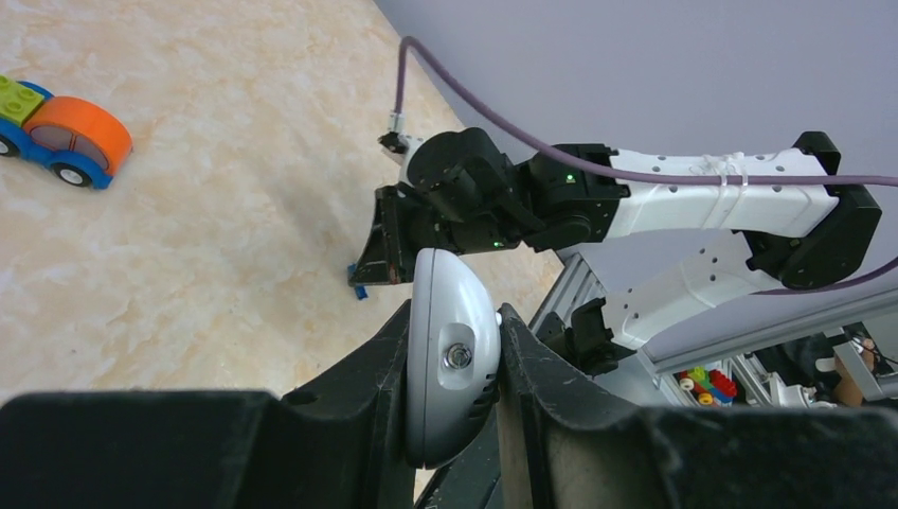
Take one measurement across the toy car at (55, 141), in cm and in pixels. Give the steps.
Physical span ≈ 5.8 cm
Opposite edges: (47, 167), (70, 98)
Apparent span = √((70 - 47)² + (167 - 98)²) = 73 px
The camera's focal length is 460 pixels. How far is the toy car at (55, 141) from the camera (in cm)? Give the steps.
Distance from the camera = focal length · physical span / apparent span = 460 · 5.8 / 73 = 36.5 cm
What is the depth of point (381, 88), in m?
0.74
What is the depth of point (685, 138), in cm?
75.6
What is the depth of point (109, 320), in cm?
35.5
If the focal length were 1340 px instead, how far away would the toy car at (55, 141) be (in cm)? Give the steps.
Distance from the camera = focal length · physical span / apparent span = 1340 · 5.8 / 73 = 106.5 cm
